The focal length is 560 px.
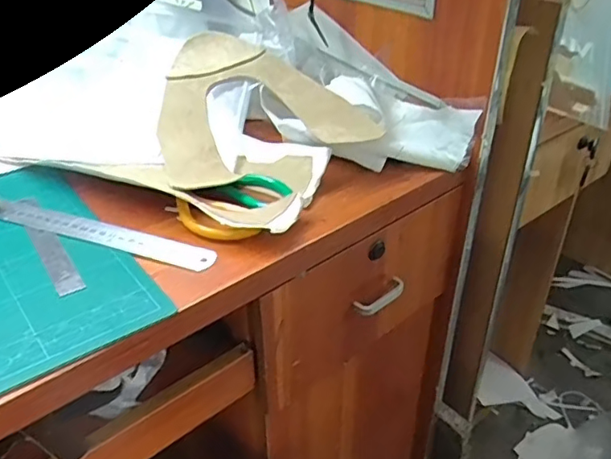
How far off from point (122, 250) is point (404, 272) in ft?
1.004

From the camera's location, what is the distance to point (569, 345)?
4.409ft

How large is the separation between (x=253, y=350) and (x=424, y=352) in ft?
1.127

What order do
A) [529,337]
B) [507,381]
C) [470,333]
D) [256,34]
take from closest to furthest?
1. [256,34]
2. [470,333]
3. [507,381]
4. [529,337]

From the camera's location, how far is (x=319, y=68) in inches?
28.37

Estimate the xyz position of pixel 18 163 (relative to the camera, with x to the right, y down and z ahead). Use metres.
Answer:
(-0.303, -0.070, 0.611)

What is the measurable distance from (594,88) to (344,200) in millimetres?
390

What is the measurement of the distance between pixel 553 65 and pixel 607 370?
90.9cm

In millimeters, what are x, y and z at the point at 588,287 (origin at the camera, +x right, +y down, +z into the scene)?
(790, 161, 1520)

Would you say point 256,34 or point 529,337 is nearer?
point 256,34

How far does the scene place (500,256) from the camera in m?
0.807

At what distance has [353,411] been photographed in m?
0.712

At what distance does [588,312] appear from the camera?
1455mm

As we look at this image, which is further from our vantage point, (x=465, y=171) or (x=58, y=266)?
(x=465, y=171)

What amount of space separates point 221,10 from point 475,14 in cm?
39.6

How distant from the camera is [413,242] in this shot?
63.2 cm

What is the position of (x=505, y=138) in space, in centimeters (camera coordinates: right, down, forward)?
(25.4, -11.5, 69.9)

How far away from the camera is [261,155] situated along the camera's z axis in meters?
0.616

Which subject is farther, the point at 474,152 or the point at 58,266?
the point at 474,152

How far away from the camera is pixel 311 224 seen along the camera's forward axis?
52.9 centimetres

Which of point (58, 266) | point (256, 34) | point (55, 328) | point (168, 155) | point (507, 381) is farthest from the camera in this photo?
point (507, 381)

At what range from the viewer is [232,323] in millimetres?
551

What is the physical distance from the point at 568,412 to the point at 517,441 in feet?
0.509
